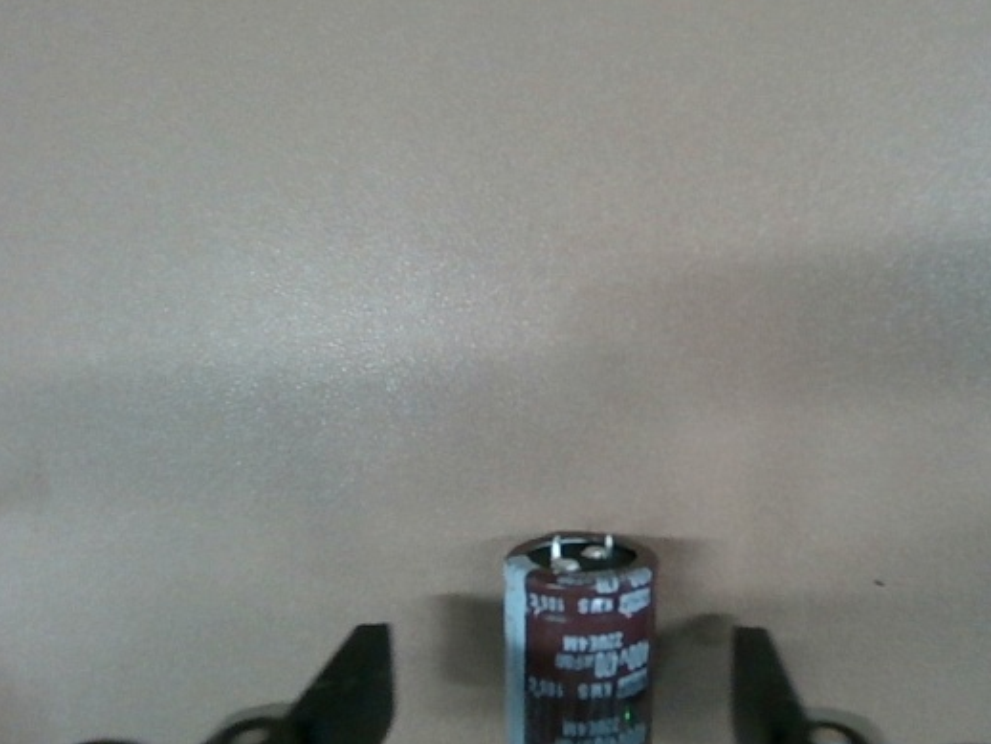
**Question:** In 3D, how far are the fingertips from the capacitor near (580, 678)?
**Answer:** 33 millimeters

